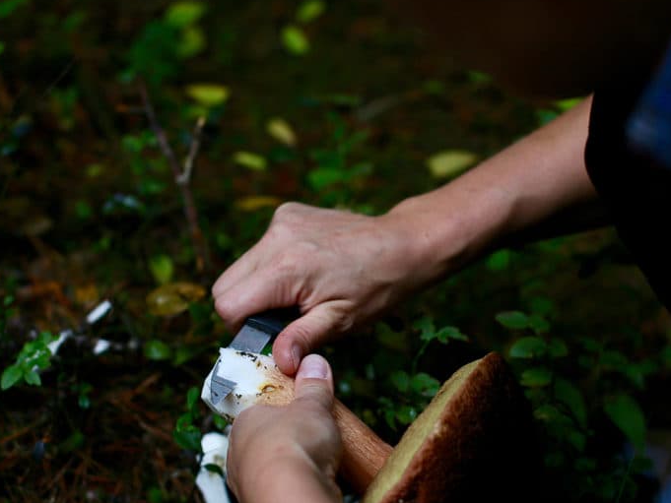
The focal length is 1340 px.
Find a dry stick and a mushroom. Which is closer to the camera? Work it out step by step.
Dry stick: pixel (181, 173), depth ≈ 93.3 cm
Mushroom: pixel (429, 468), depth ≈ 60.5 cm
Compare the depths: 60.5 < 93.3
Closer to the camera: mushroom
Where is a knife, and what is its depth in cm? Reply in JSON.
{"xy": [251, 345], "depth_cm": 69.8}
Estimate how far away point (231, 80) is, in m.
1.15
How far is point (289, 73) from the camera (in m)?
1.16
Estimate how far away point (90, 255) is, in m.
0.95
